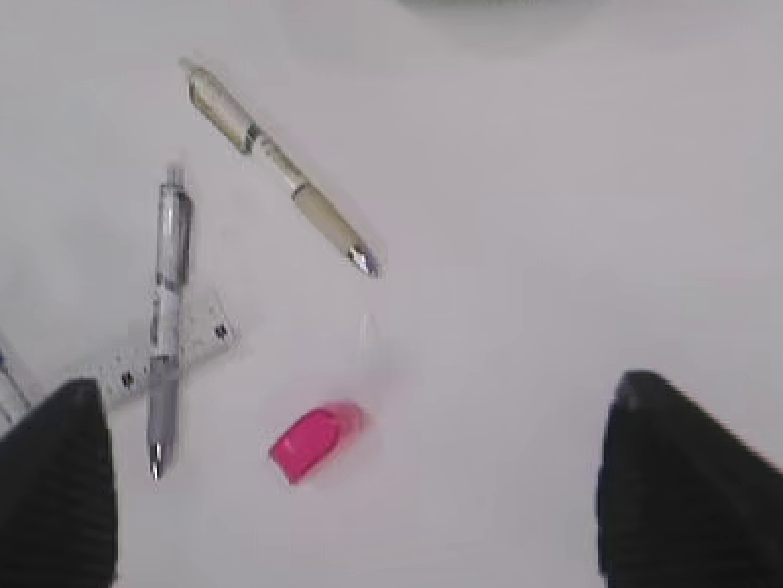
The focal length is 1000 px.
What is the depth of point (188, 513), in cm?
45.7
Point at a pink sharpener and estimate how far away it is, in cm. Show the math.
Location: (312, 438)
Opposite edges: (278, 467), (353, 404)
Span in pixels = √((353 - 278)² + (467 - 404)²) = 98 px
Real span ≈ 4.4 cm
Distance = focal length × real span / span in pixels = 1000 × 4.4 / 98 = 44.9 cm
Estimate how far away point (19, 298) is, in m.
0.496
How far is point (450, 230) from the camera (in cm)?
45.5
